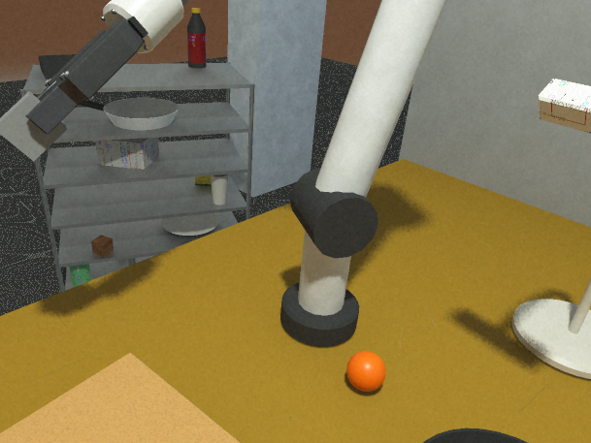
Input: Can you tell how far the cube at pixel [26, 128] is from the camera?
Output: 39.6 cm
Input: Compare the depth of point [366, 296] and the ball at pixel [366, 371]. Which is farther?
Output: point [366, 296]
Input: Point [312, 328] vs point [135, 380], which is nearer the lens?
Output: point [135, 380]
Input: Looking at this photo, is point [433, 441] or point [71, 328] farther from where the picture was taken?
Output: point [71, 328]
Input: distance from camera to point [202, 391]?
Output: 52.4 cm
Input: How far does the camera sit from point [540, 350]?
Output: 60.5 cm
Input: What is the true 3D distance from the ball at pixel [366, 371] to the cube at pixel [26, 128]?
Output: 40.3 cm
